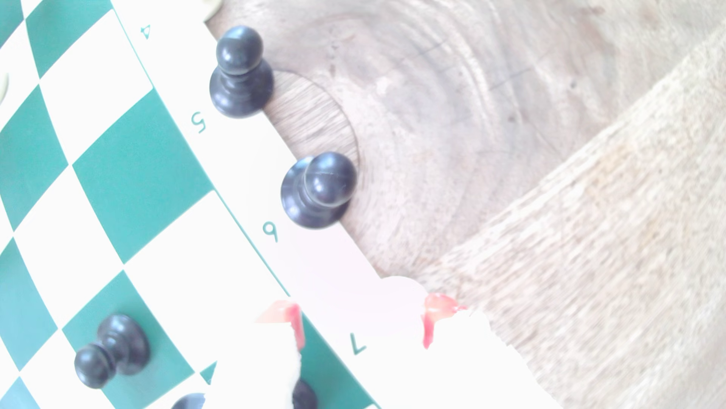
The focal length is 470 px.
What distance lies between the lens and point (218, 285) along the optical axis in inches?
4.62

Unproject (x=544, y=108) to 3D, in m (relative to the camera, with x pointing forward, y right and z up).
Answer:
(0.129, 0.049, 0.032)

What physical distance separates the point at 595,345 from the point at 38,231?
0.185m

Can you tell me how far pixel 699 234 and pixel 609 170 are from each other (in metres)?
0.055

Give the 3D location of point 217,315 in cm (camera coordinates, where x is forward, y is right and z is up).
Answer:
(11.7, -4.4, -2.7)

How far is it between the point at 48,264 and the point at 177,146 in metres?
0.061

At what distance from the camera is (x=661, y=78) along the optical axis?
13.7cm

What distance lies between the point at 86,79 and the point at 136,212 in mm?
48

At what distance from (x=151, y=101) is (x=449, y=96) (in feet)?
0.278

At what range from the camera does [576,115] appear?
0.429 ft

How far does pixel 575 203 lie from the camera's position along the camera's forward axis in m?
0.130

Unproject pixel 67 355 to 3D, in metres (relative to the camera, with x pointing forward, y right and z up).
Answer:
(0.110, -0.102, -0.046)

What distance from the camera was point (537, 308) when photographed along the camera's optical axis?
0.129 meters

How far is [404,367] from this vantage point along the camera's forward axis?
0.404 feet

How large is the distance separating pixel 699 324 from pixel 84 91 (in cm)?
23.8

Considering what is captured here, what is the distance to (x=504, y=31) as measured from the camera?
12.8 cm

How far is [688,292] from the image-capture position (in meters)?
0.138

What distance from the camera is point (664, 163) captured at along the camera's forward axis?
0.447 ft
